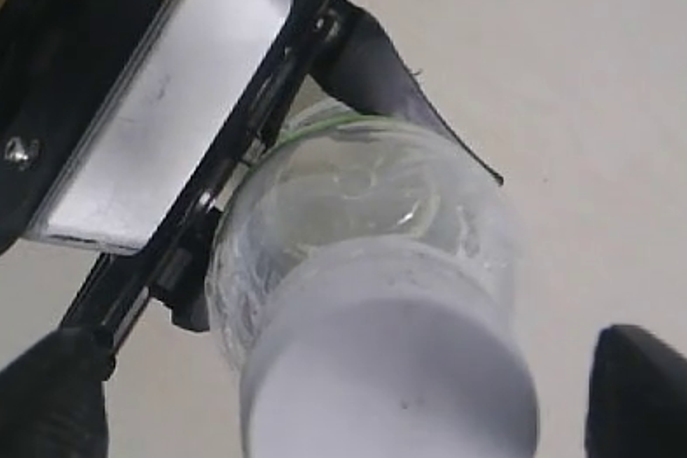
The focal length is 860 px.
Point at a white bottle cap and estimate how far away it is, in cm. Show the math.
Position in the image: (390, 402)
Edges: (242, 403), (535, 403)
Span in pixels = 535 - 242 = 293 px
Physical span ≈ 3.9 cm
Depth = focal length × physical span / span in pixels = 860 × 3.9 / 293 = 11.4 cm
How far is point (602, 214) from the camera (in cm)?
32.5
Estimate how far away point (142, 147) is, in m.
0.165
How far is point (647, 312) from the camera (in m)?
0.327
